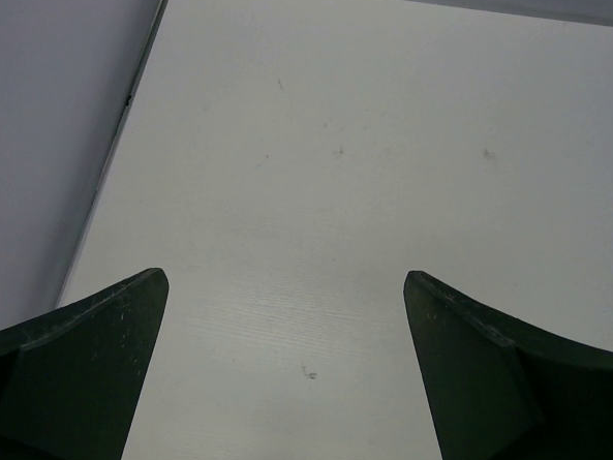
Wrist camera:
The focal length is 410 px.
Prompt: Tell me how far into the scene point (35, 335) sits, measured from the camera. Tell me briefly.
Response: About 8.3 cm from the camera.

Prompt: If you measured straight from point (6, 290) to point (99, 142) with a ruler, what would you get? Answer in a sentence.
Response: My estimate is 21.3 cm.

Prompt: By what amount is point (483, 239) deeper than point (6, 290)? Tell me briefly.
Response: Around 7.1 cm deeper.

